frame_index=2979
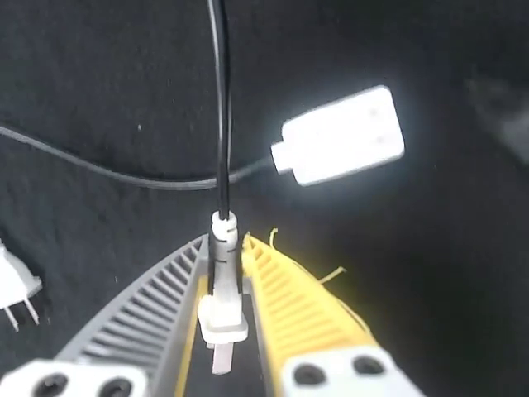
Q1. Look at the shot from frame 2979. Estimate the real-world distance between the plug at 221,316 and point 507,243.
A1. approximately 150 millimeters

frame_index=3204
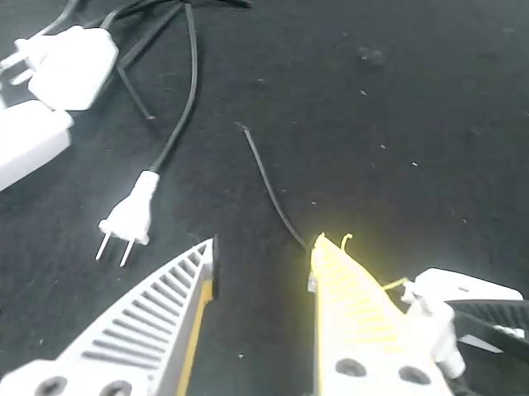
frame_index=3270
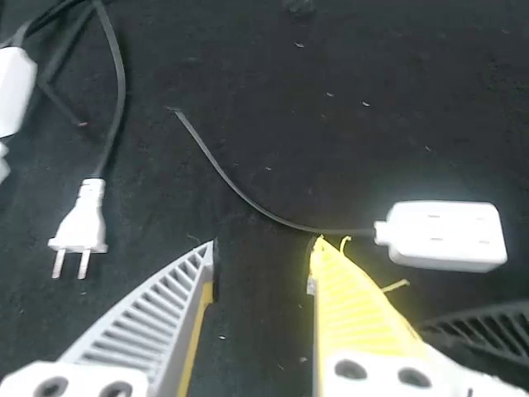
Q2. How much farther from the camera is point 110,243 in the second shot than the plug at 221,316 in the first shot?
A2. 66 millimeters

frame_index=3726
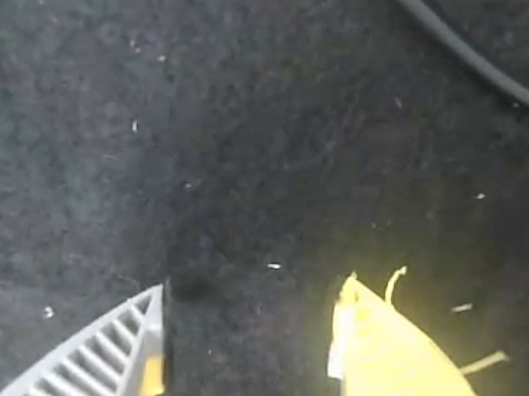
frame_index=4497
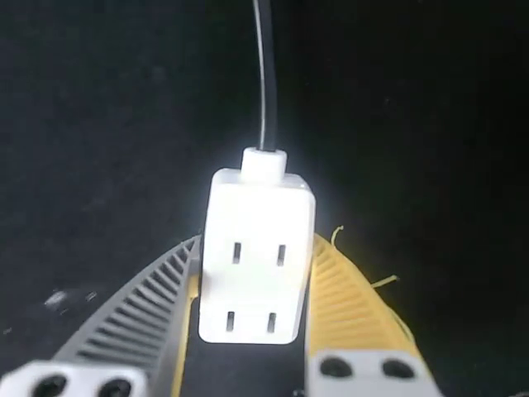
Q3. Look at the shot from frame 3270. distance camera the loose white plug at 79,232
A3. approximately 187 millimeters

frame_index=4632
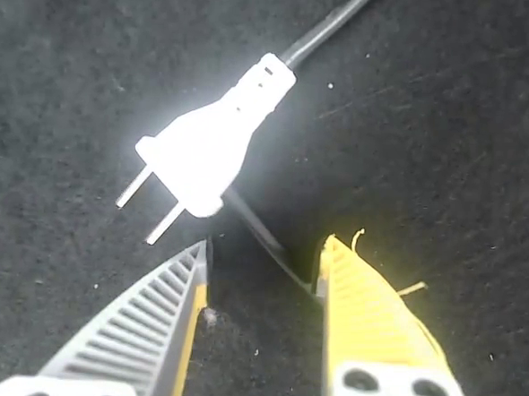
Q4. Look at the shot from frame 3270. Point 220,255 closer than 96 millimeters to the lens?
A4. no

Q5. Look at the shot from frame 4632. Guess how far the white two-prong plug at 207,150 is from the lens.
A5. approximately 98 millimeters

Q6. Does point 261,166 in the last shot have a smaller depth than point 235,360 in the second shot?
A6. yes

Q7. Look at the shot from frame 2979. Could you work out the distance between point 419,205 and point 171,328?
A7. approximately 147 millimeters

